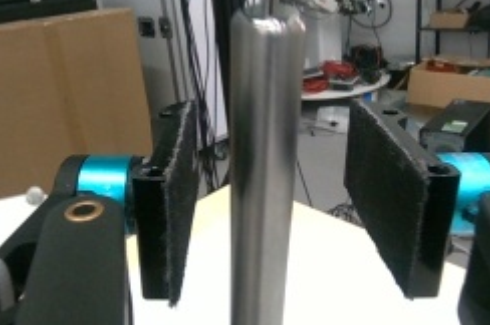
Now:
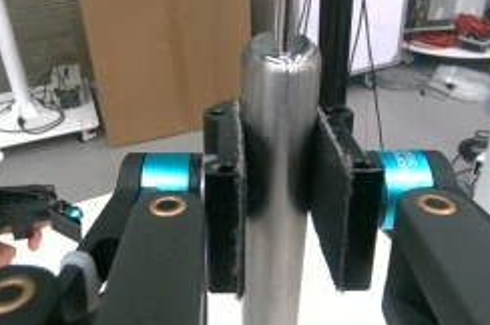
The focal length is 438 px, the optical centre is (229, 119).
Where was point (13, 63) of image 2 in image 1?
out of view
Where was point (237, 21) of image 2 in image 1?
[132, 91]
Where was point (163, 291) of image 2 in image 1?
on the gripper
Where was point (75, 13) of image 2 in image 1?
out of view
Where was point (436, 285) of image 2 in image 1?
on the gripper
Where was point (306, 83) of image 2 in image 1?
moved
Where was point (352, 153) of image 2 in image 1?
on the gripper
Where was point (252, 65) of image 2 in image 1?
moved
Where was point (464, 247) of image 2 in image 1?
on the gripper
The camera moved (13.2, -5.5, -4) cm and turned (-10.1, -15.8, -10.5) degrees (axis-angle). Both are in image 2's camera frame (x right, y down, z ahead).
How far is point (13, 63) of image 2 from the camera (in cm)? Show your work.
Same point in image 1: out of view, so can't triangulate
Depth: about 220.7 cm
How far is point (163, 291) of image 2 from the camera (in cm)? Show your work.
Same point in image 1: it moves with the camera, so can't triangulate
Depth: about 5.3 cm
